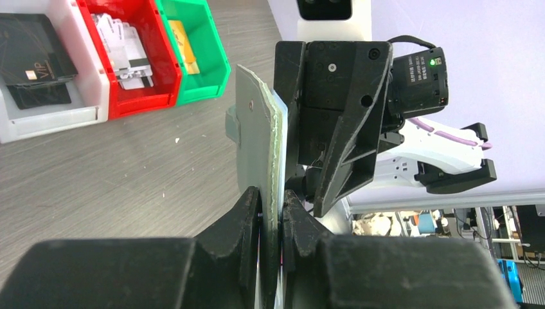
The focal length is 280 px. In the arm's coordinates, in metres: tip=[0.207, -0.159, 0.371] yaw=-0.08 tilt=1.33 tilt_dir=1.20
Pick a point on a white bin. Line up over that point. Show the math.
White bin: pixel (31, 122)
Spot straight below the gripper: (69, 225)
Gap right in the image ≈ -0.073 m
Gap up in the image ≈ 0.111 m
Image right, in the arm's axes = (cos(yaw), sin(yaw)) = (cos(-0.08), sin(-0.08)) = (0.997, -0.080)
Image up, in the arm's axes = (-sin(yaw), cos(yaw)) = (0.080, 0.997)
Move = gap right * image right + gap up * image up = -0.073 * (0.997, -0.080) + 0.111 * (0.080, 0.997) = (-0.064, 0.117) m
New position = tip + move = (0.207, -0.159) + (-0.064, 0.117) = (0.143, -0.042) m
Length of the move = sqrt((-0.064)^2 + 0.117^2) = 0.133 m
Lined up before moving (within 0.02 m)? 0.133 >= 0.02, so no
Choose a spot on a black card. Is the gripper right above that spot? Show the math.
Black card: pixel (36, 62)
Spot straight below the gripper: (69, 225)
Gap right in the image ≈ -0.084 m
Gap up in the image ≈ 0.194 m
Image right, in the arm's axes = (cos(yaw), sin(yaw)) = (cos(-0.08), sin(-0.08)) = (0.997, -0.080)
Image up, in the arm's axes = (-sin(yaw), cos(yaw)) = (0.080, 0.997)
Move = gap right * image right + gap up * image up = -0.084 * (0.997, -0.080) + 0.194 * (0.080, 0.997) = (-0.068, 0.200) m
New position = tip + move = (0.207, -0.159) + (-0.068, 0.200) = (0.139, 0.041) m
Length of the move = sqrt((-0.068)^2 + 0.200^2) = 0.211 m
Lined up (within 0.02 m)? 0.211 >= 0.02, so no
